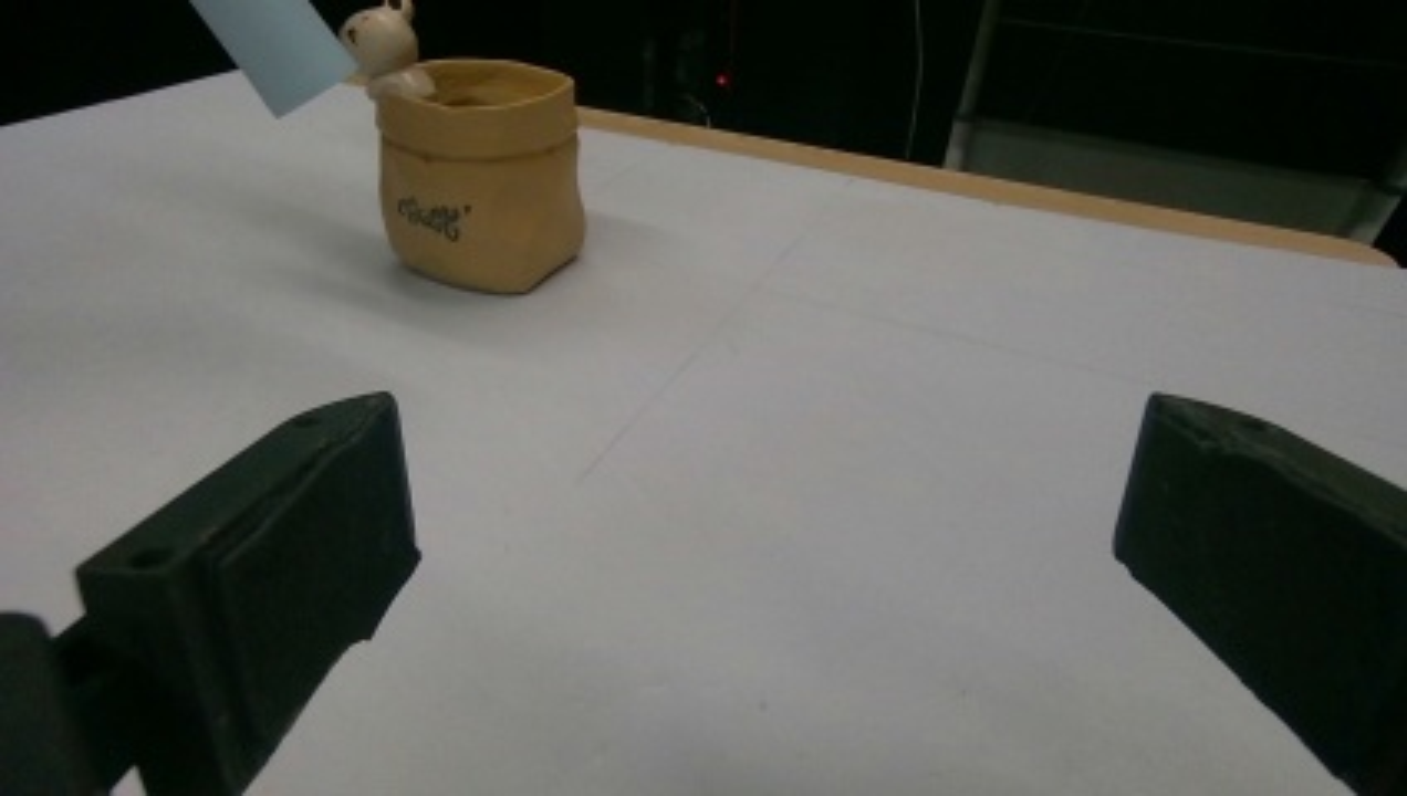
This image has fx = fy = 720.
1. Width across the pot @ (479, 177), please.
The width across the pot @ (479, 177) works out to 78 mm.
